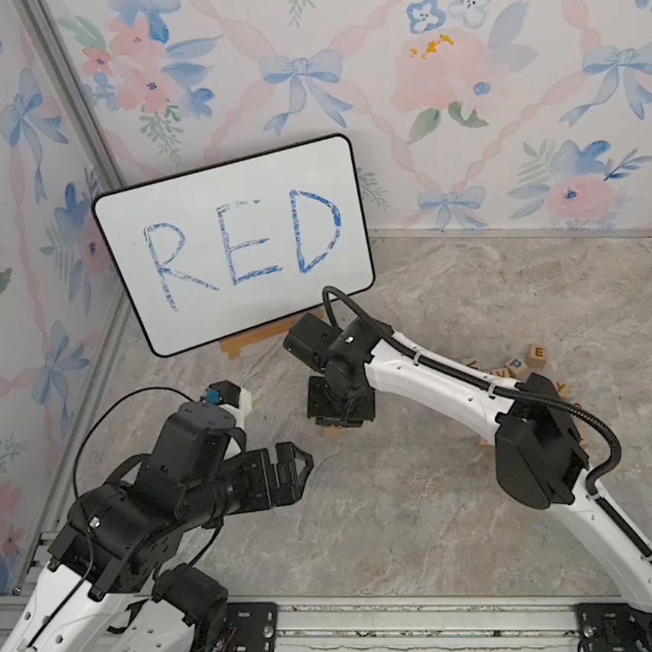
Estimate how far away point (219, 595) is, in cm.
67.2
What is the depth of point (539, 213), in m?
1.239
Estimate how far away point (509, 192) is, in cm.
119.8
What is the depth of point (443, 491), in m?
0.884
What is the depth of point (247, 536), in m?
0.843
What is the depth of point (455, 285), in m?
1.152
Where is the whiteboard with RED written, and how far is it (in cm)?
(226, 249), 94.2 cm
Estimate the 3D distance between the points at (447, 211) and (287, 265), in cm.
41.7
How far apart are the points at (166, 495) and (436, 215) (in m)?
0.879
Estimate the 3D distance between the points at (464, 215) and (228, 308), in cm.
57.0
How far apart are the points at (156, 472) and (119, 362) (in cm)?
58.7
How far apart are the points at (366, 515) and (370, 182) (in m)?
0.650
